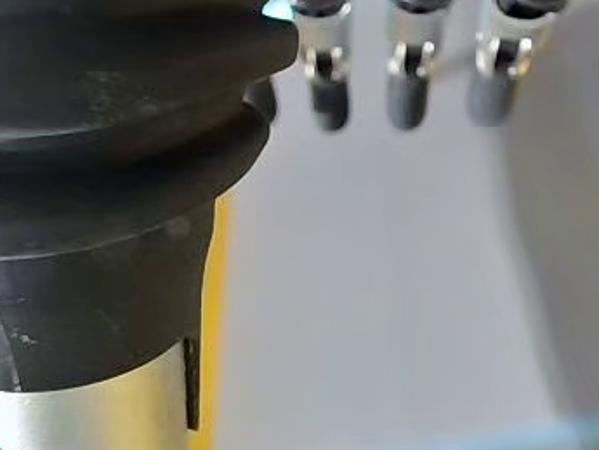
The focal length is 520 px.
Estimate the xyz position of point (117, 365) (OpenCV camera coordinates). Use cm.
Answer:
(-2.5, 2.0, 7.8)

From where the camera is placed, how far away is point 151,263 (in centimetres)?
7.2

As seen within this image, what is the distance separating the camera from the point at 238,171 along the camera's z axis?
0.07 m

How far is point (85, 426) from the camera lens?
8.2 centimetres

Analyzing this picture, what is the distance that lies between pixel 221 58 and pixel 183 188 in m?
0.02

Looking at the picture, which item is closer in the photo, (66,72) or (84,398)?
(66,72)

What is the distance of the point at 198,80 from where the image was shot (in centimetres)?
5.7

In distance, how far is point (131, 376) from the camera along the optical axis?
0.266ft

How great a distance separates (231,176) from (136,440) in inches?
1.82

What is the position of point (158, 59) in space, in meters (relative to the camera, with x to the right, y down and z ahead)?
(-0.014, -0.017, 0.052)

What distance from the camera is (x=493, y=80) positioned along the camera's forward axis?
0.510ft

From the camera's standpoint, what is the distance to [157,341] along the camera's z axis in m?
0.08

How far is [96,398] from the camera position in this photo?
0.08 m

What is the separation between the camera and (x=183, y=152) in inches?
2.61

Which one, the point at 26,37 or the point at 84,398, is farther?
the point at 84,398

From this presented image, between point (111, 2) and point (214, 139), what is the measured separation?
2.4 centimetres

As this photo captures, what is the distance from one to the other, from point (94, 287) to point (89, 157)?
0.02 m

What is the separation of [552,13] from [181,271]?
11.4cm

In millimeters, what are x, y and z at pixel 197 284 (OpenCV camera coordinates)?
(-16, 9, 84)

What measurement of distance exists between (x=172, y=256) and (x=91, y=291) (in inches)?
0.42
